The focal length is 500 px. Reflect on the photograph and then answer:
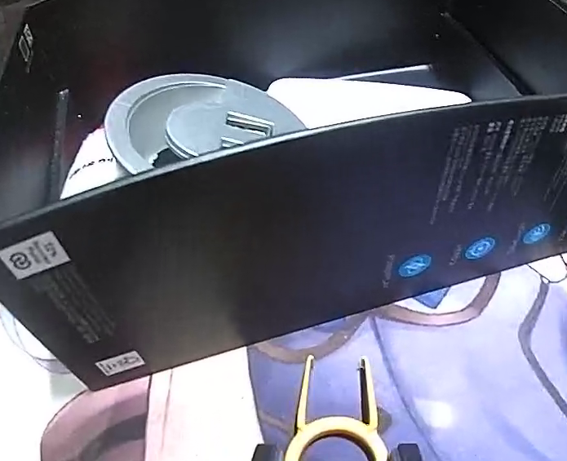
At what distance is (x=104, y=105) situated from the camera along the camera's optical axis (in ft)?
0.65

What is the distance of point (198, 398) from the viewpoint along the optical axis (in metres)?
0.14

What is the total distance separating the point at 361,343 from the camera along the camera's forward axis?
14.2 cm

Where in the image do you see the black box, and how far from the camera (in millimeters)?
[309, 228], 113 millimeters

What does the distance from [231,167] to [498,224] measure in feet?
0.26

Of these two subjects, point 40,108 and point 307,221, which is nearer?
point 307,221

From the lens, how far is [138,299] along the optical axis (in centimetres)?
11.5

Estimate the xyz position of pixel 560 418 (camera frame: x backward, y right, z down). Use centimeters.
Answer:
(-12.2, 8.1, 5.2)

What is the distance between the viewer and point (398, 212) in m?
0.12

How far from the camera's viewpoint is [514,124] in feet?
0.33

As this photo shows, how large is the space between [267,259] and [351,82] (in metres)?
0.12

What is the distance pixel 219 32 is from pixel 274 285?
4.54 inches

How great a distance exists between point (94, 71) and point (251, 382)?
137mm

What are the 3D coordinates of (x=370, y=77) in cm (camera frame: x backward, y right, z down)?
(-21.9, 3.8, -7.0)

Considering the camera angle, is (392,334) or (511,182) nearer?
(511,182)

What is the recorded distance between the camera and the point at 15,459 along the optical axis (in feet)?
0.41

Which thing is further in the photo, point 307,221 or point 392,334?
point 392,334

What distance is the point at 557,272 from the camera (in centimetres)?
15.3
